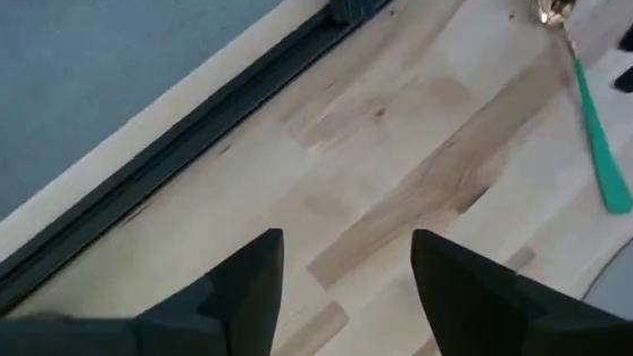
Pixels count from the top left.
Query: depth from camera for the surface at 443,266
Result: 3.4 inches
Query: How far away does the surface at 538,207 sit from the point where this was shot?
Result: 9.8 inches
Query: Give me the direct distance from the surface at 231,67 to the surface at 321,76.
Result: 2.3 inches
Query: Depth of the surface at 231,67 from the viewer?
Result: 9.0 inches
